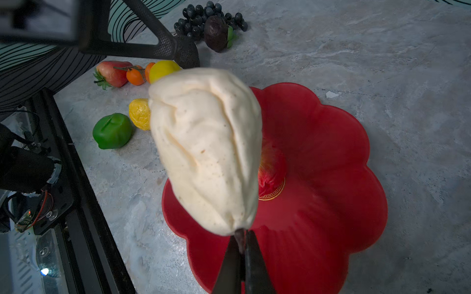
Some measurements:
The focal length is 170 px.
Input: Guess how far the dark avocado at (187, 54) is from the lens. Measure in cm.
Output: 34.4
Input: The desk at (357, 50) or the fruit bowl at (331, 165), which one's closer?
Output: fruit bowl
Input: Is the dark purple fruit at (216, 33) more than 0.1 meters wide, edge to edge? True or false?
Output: False
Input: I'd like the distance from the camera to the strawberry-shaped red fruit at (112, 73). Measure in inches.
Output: 14.6
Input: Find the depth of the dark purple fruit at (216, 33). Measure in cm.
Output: 35.0
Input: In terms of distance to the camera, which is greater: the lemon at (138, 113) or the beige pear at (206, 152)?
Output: lemon
